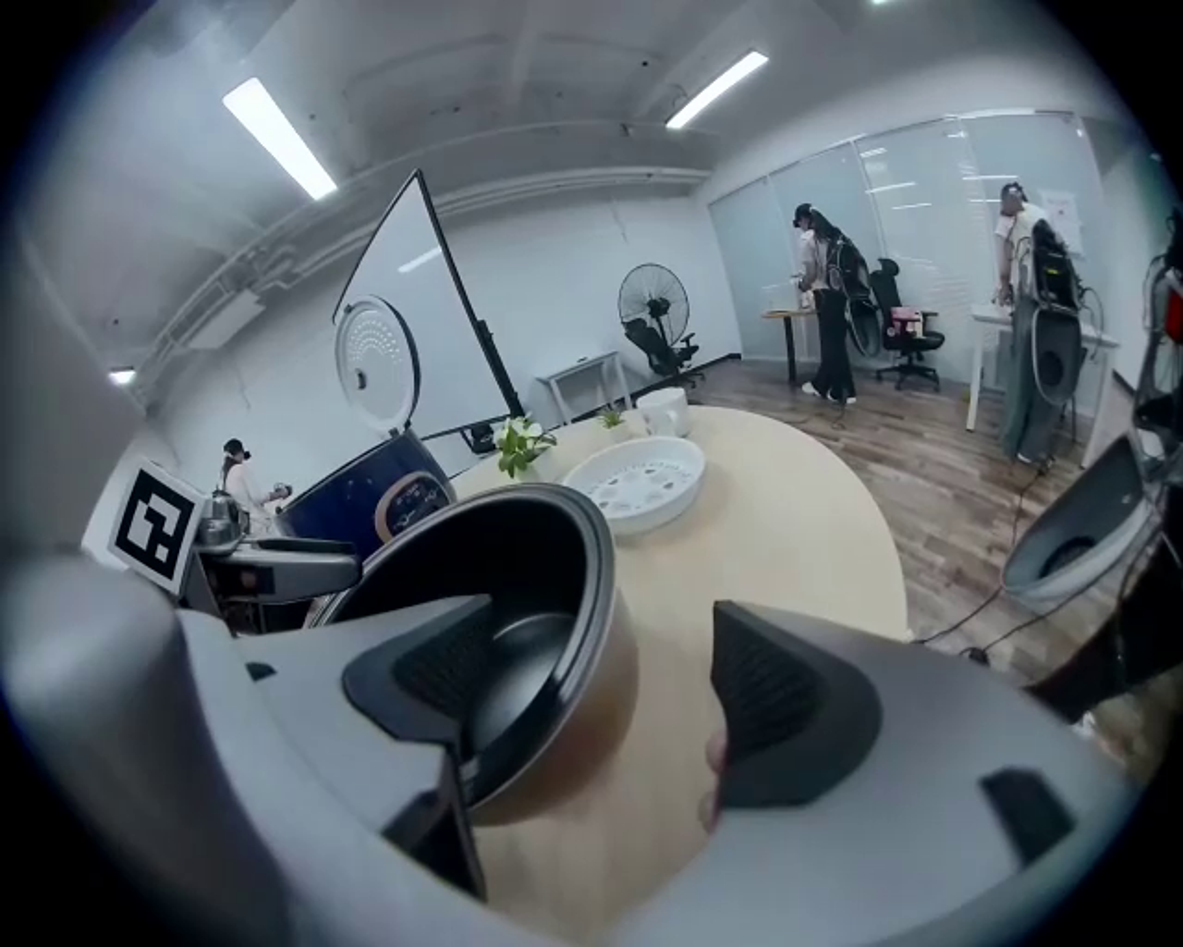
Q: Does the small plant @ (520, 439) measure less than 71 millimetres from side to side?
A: no
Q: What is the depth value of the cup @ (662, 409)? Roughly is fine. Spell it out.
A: five hundred four millimetres
